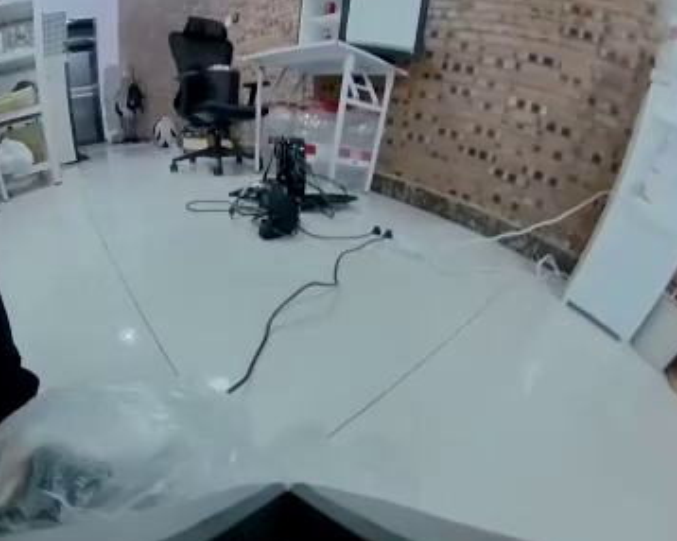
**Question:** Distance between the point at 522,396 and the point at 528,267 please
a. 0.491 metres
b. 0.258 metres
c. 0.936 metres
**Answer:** c

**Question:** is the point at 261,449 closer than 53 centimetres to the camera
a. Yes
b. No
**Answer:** a

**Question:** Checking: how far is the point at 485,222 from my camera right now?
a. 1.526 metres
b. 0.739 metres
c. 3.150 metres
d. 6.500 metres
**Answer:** a

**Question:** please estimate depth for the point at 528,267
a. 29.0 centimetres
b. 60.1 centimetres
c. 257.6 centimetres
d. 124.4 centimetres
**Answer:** d

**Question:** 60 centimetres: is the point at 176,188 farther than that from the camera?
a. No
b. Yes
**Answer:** b

